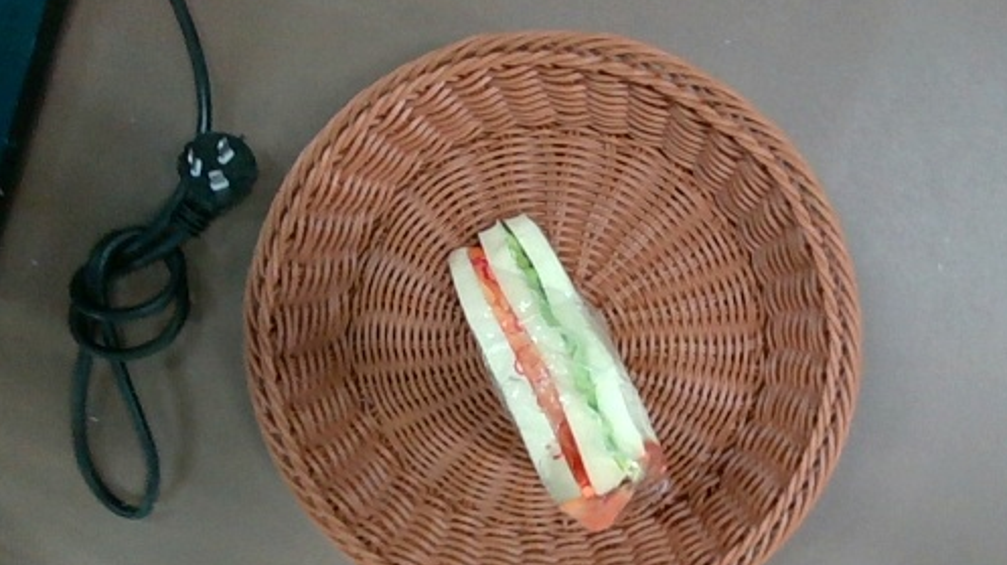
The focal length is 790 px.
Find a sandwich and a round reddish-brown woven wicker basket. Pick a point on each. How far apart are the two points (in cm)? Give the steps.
Sandwich: pixel (556, 369), depth ≈ 33.0 cm
Round reddish-brown woven wicker basket: pixel (683, 211), depth ≈ 39.3 cm
Gap in the image plane ≈ 9.8 cm
Depth gap = 39.3 − 33.0 = 6.3 cm
Straight-line distance = √(gap in the image plane² + depth gap²) = √(9.8² + 6.3²) = 11.7 cm
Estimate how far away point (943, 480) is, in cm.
42.6
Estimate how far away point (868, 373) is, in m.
0.42
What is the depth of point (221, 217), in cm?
42.2
